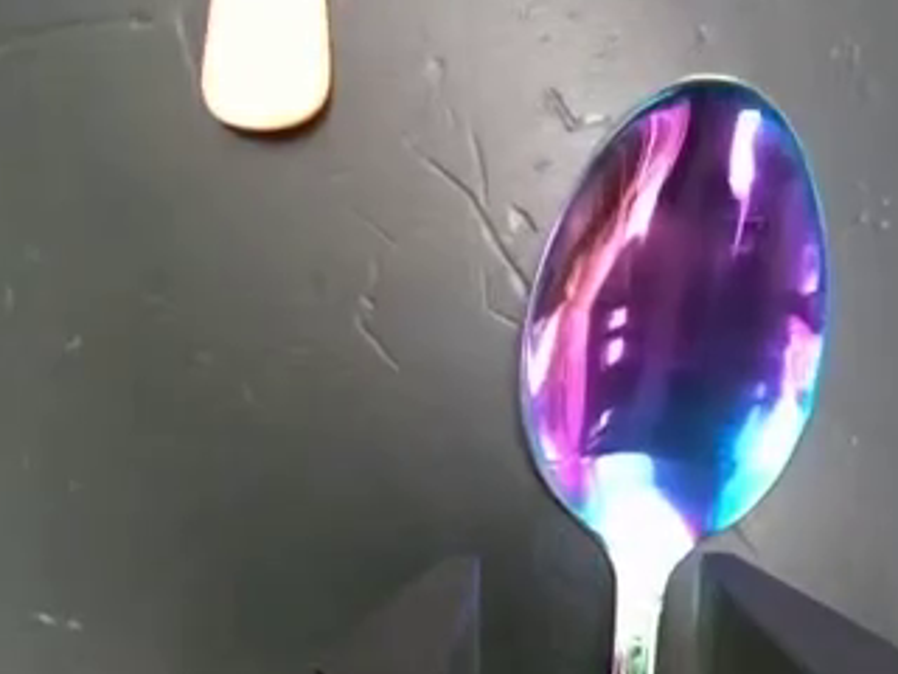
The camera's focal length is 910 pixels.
Work out where to send the fingers, relative to themselves, to reach the iridescent spoon @ [672, 341]. (in centimetres) Number only. Positive means right and down and forward.

+1.3, -2.4, +2.5

